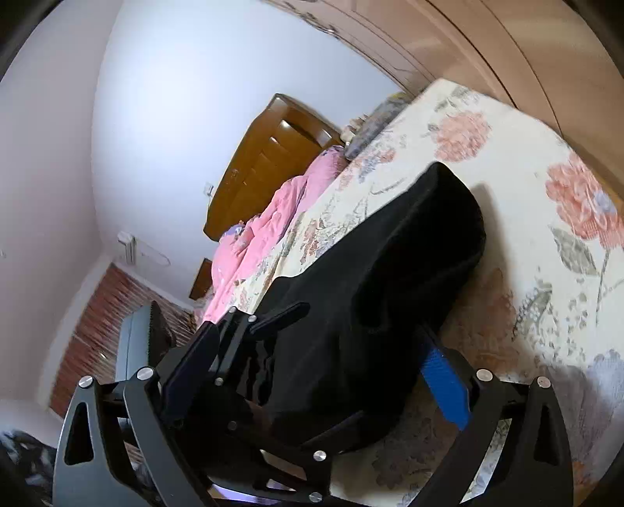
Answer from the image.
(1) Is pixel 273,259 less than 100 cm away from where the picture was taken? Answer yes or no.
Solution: yes
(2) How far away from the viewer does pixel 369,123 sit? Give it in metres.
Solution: 1.350 m
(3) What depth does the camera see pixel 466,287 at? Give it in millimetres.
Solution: 150 mm
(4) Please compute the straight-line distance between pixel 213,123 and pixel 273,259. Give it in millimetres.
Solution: 1709 mm
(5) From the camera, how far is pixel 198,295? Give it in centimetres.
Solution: 378.3 cm
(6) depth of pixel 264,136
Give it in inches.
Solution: 65.0 in
